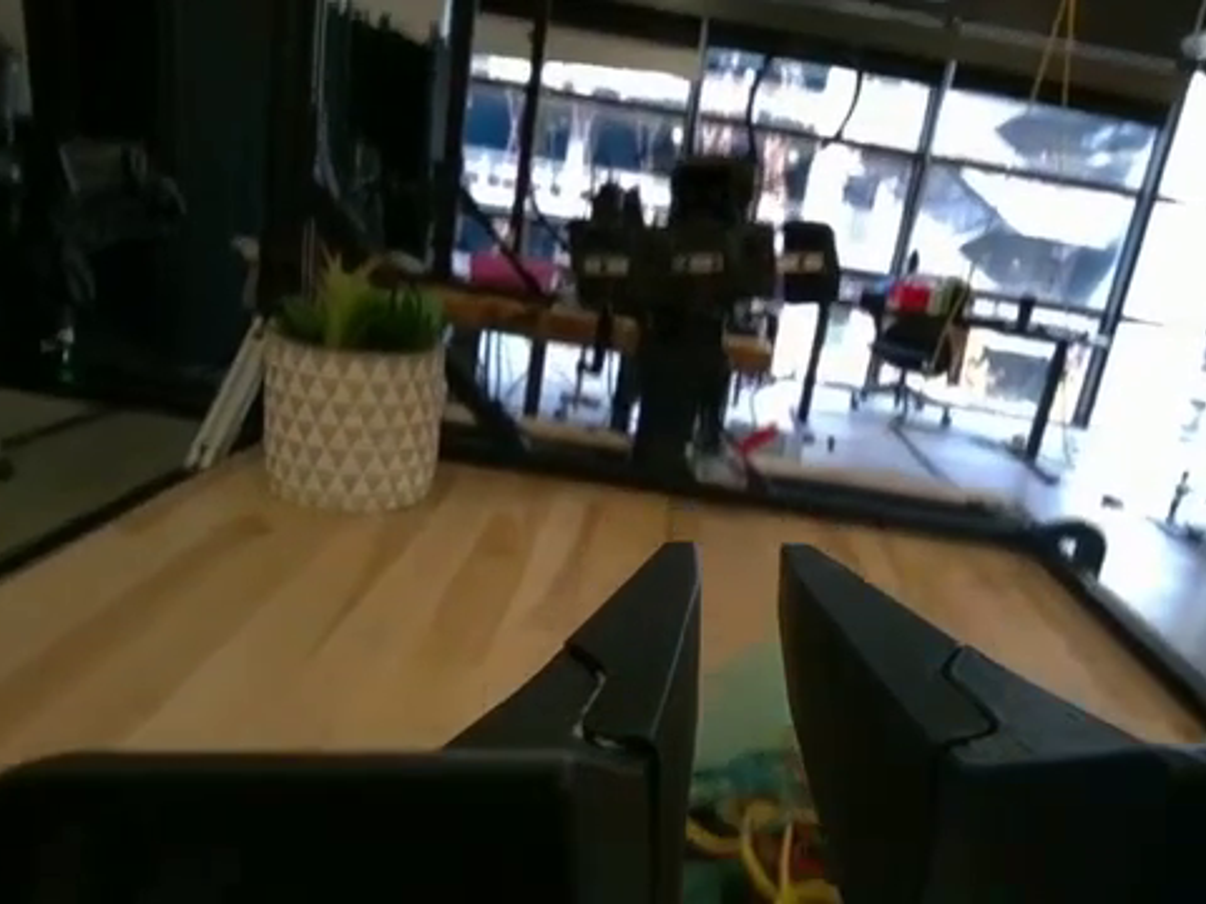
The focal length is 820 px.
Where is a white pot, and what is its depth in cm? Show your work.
Position in the image: (350, 400)
Opposite edges: (264, 419), (439, 433)
Span in the image = √((439 - 264)² + (433 - 419)²) = 176 px
True span ≈ 12.6 cm
Distance = focal length · true span / span in the image = 820 · 12.6 / 176 = 58.7 cm
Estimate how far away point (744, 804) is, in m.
0.338
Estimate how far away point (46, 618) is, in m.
0.428
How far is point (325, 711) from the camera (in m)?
0.394
